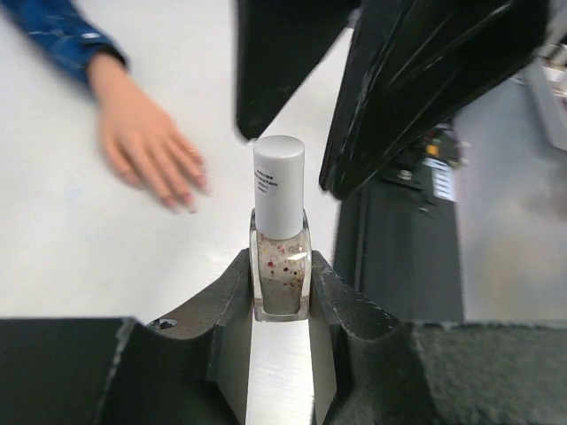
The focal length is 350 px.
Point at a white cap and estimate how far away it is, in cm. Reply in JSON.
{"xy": [278, 154], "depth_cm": 9.7}
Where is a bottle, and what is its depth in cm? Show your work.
Position in the image: (280, 241)
Endpoints: (251, 228), (307, 228)
Apparent size = 307 - 251 = 56 px
Physical size ≈ 2.0 cm
Distance from the camera = focal length · physical size / apparent size = 350 · 2.0 / 56 = 12.5 cm
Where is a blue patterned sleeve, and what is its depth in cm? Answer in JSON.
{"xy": [51, 22], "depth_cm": 44.4}
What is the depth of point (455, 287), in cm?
42.6
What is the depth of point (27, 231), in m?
0.351
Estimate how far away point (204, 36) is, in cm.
55.6
